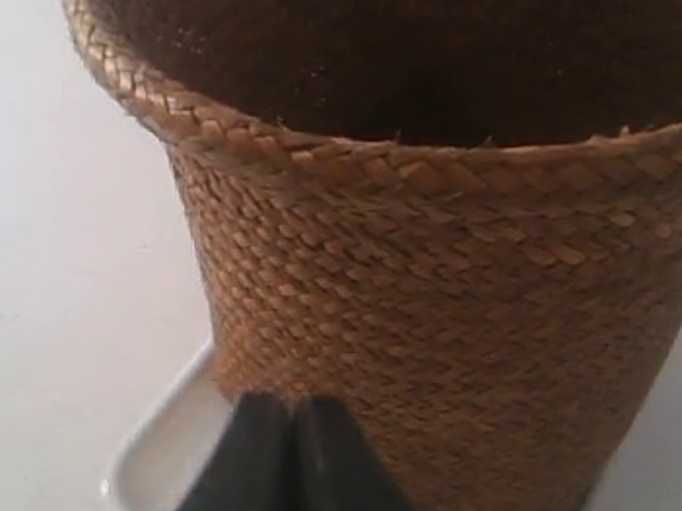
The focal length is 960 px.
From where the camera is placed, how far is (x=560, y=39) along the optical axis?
1.468 ft

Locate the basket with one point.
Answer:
(475, 220)

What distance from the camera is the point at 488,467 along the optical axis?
35.9 cm

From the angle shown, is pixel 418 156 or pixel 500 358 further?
pixel 500 358

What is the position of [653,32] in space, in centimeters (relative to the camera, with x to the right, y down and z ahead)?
(13.0, -9.4, 40.8)

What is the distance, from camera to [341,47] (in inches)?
18.20

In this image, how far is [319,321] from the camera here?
1.007 ft

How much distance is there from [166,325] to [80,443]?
8.0 centimetres

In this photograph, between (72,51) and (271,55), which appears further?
(72,51)

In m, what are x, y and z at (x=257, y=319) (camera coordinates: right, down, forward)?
(-0.029, 0.022, 0.331)

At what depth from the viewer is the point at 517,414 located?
0.329m

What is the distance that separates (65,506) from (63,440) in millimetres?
36

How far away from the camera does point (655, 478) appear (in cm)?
43.2

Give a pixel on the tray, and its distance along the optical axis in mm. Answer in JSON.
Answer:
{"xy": [168, 461], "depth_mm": 425}

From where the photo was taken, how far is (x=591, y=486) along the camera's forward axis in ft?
1.395

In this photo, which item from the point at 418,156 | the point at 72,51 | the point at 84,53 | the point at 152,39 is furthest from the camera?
the point at 72,51

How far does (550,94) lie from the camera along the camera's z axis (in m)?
0.465

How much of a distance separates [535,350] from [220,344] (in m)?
0.150

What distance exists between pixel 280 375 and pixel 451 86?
204 mm
